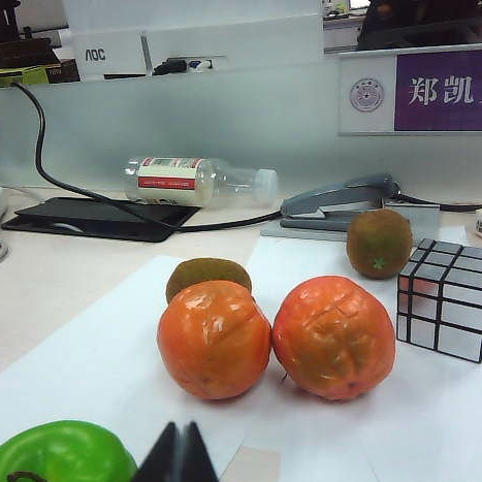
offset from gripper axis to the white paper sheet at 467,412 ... 15.1 centimetres right; 15.1 centimetres down
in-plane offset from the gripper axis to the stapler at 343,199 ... 12.6 centimetres right; 13.6 centimetres down
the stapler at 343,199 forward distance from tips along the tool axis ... 39.0 centimetres
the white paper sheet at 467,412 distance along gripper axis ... 13.0 centimetres
